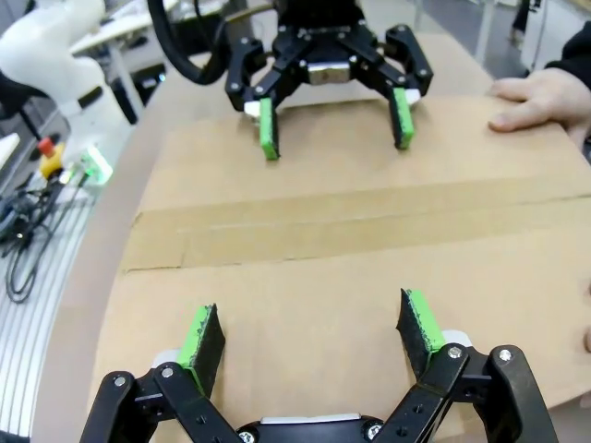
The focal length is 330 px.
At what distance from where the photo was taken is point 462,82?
1.471 ft

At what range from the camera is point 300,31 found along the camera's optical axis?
230 mm

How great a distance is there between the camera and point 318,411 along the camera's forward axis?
0.117 m

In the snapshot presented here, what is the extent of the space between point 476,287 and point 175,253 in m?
0.162

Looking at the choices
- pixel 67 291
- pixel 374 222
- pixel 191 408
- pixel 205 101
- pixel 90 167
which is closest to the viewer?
pixel 191 408

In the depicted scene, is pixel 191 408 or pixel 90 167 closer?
pixel 191 408

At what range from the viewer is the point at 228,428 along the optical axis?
7.1cm

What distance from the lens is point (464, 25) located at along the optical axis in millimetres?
2499

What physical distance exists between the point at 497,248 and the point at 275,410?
140 millimetres

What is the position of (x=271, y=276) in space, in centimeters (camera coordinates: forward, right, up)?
(17.1, -1.3, -2.5)

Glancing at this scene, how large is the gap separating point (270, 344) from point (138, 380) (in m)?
0.064

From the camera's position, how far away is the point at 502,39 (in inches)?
87.36

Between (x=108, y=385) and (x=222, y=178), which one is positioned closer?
(x=108, y=385)

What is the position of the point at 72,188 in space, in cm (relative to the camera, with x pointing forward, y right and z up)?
(60.5, -48.1, 8.6)

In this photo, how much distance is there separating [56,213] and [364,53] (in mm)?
685

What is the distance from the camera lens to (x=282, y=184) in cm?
21.1

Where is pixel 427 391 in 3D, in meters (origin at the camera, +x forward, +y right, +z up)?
(0.075, 0.034, -0.042)

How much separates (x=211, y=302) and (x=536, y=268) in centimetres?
16.4

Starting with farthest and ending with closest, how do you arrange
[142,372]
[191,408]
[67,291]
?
[67,291] → [142,372] → [191,408]

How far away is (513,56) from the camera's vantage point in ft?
6.581

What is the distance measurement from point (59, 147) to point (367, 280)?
884 mm

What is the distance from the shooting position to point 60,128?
2.183 metres

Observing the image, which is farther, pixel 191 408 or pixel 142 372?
pixel 142 372
